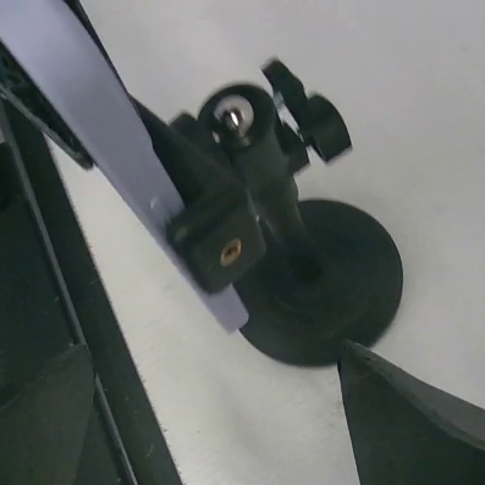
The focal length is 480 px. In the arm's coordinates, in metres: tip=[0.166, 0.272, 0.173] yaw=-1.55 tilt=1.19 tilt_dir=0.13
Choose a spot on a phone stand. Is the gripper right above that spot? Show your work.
Phone stand: pixel (328, 293)
Where the gripper would land: (288, 398)
Offset right in the image ~ 0.028 m
Offset up in the image ~ 0.062 m
Image right, in the arm's axes = (cos(yaw), sin(yaw)) = (cos(-1.55), sin(-1.55)) = (0.021, -1.000)
Image up, in the arm's axes = (-sin(yaw), cos(yaw)) = (1.000, 0.021)
Move = offset right * image right + offset up * image up = 0.028 * (0.021, -1.000) + 0.062 * (1.000, 0.021) = (0.063, -0.027) m
Target = tip + move = (0.166, 0.272) + (0.063, -0.027) = (0.229, 0.245) m
Length of the move = sqrt(0.063**2 + (-0.027)**2) = 0.069 m
Lined up (within 0.02 m)? 0.069 >= 0.02, so no
